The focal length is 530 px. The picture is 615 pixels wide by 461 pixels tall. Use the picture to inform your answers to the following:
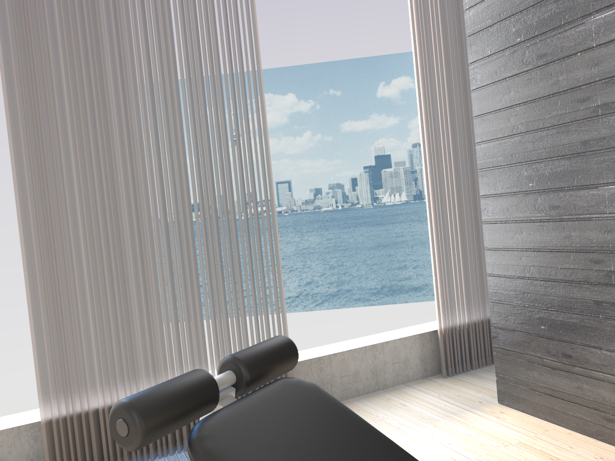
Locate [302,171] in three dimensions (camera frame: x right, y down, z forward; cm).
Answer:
(-30, -353, 3180)

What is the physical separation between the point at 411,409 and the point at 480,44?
1771 mm

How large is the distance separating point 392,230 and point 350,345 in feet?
95.3

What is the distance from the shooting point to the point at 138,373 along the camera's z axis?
2316 millimetres

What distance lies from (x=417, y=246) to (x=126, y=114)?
30.1m

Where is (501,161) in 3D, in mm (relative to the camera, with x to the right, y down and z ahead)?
(881, -315, 2415)

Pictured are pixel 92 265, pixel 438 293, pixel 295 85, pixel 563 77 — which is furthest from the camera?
pixel 295 85

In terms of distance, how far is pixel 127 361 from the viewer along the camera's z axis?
229 cm

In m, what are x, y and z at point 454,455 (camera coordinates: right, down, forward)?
(0.58, 0.89, 2.11)

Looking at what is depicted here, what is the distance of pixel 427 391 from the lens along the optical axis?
2.86m

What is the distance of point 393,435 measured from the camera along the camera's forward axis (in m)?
2.35

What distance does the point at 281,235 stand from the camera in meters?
32.1

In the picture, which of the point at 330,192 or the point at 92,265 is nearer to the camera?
the point at 92,265

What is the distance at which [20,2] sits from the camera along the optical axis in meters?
2.13

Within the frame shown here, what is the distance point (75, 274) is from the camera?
7.23 feet

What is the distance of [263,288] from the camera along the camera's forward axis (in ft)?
8.40

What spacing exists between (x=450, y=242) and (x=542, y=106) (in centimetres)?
105

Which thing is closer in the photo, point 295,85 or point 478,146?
point 478,146

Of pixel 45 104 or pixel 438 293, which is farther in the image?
pixel 438 293

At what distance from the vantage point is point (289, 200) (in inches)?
1257

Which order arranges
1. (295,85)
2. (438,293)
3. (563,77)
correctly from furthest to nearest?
(295,85) > (438,293) > (563,77)

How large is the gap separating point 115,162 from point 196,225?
1.46ft

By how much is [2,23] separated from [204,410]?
6.36ft
